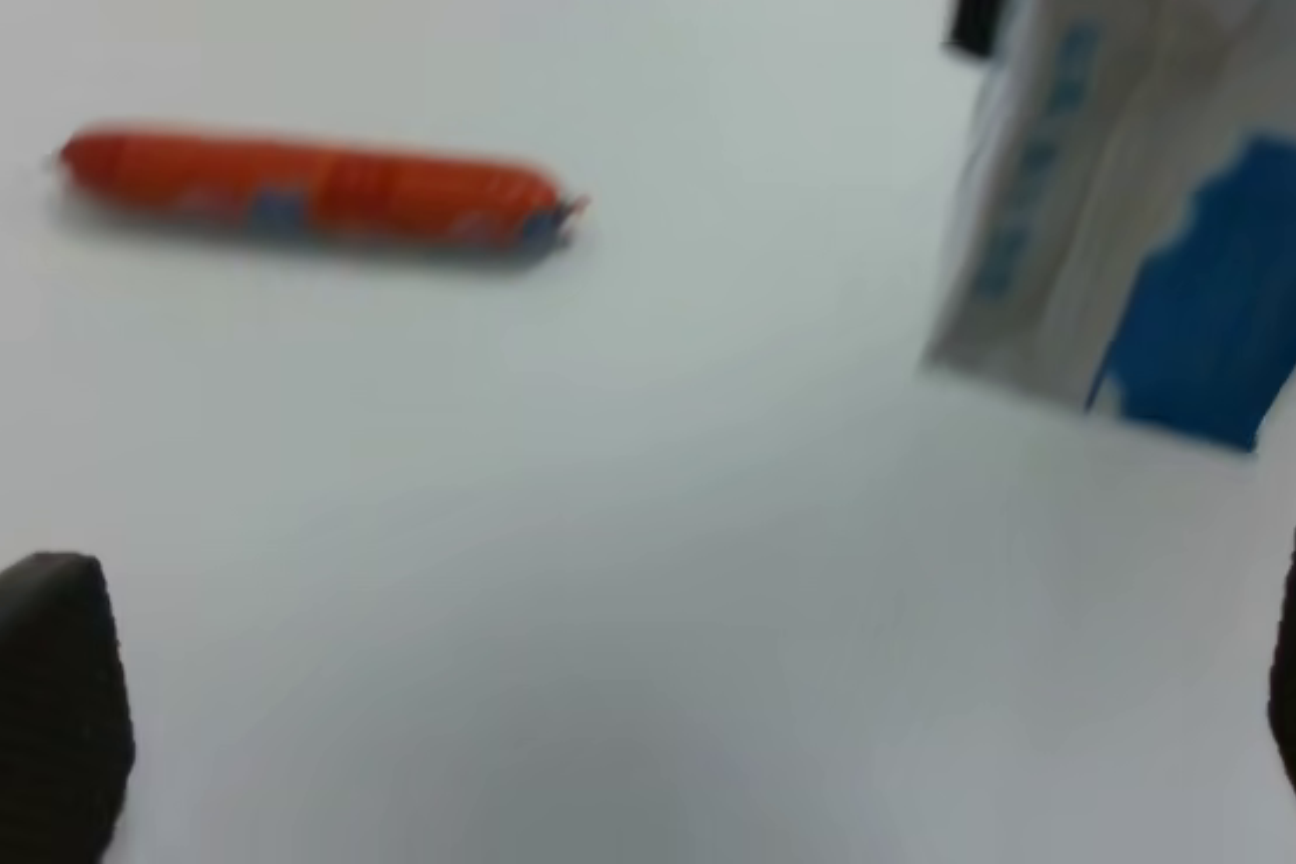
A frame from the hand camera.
Question: With pixel columns counted from the left edge, is the carton at 1175,164's column minus the centre column positive or negative?
Answer: positive

Question: The red sausage-shaped tube at 311,194 would end up on which side, left or right, if the picture were turned through 180°?
Answer: right

Question: If you guide a person facing the camera toward the red sausage-shaped tube at 311,194 by clock directions, with 12 straight ahead, is it closer to 3 o'clock or 9 o'clock?
Answer: 3 o'clock

